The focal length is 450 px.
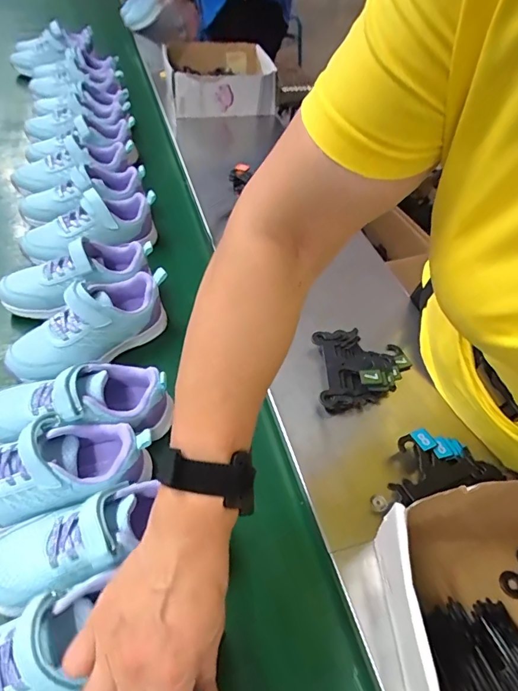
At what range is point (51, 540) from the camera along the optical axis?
1.145 feet

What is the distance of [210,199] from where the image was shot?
771mm

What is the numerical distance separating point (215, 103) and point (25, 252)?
0.59m

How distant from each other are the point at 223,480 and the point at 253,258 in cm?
14.0

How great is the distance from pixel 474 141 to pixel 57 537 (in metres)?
0.38

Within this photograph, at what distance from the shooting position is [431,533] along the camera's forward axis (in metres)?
0.39

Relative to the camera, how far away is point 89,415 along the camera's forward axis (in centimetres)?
42.0

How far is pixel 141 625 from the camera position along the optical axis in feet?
0.86

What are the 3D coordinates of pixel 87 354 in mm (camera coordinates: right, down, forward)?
(-194, 10, 506)

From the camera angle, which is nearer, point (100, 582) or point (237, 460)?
point (237, 460)

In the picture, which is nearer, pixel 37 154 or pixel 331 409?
pixel 331 409

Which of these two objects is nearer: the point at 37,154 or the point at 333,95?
the point at 333,95

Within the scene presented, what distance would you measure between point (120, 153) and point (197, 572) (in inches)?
28.25

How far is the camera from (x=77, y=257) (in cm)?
55.6

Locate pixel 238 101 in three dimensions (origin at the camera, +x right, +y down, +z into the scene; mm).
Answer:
(-44, -532, 972)

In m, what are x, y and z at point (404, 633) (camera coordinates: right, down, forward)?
(0.112, 0.221, 0.343)

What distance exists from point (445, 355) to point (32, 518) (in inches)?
16.40

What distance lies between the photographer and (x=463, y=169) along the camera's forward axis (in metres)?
0.22

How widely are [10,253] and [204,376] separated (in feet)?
1.83

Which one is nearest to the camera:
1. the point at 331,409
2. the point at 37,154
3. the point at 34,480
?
the point at 34,480

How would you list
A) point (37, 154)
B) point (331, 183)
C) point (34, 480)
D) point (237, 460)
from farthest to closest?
point (37, 154), point (34, 480), point (237, 460), point (331, 183)

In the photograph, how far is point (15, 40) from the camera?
4.246ft

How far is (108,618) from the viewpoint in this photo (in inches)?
10.68
